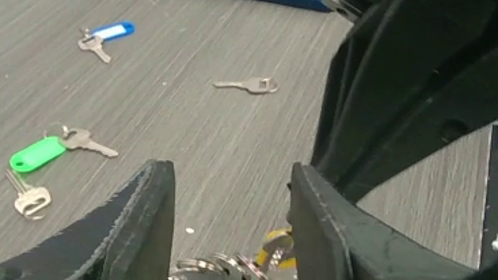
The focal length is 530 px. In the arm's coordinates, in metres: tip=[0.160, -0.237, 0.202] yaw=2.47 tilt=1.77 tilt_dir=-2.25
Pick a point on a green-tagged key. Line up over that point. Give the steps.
Green-tagged key: pixel (45, 150)
Going straight down, the gripper lands: below the image
Gap right in the image ≈ -0.151 m
Gap up in the image ≈ 0.207 m
Image right, in the arm's axes = (cos(yaw), sin(yaw)) = (cos(2.47), sin(2.47)) = (-0.783, 0.622)
Image up, in the arm's axes = (-sin(yaw), cos(yaw)) = (-0.622, -0.783)
Move = gap right × image right + gap up × image up = -0.151 × (-0.783, 0.622) + 0.207 × (-0.622, -0.783) = (-0.011, -0.256) m
Goal = tip + move = (0.160, -0.237) + (-0.011, -0.256) = (0.149, -0.493) m
Length of the move = √((-0.011)² + (-0.256)²) = 0.256 m
Lined up already (within 0.02 m)? 0.256 ≥ 0.02, so no
